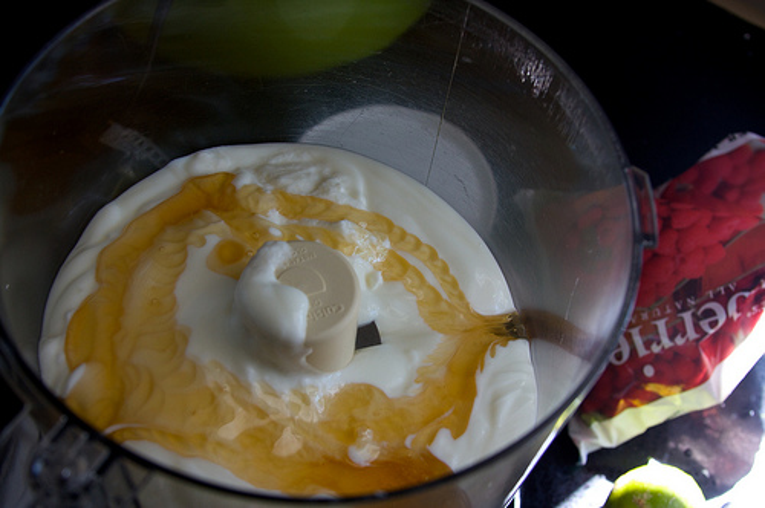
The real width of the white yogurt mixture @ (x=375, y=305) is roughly 169 mm.
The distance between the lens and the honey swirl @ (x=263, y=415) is 383 mm.
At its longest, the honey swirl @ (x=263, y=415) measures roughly 138 mm.
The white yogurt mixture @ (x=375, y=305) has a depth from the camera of 420 mm.
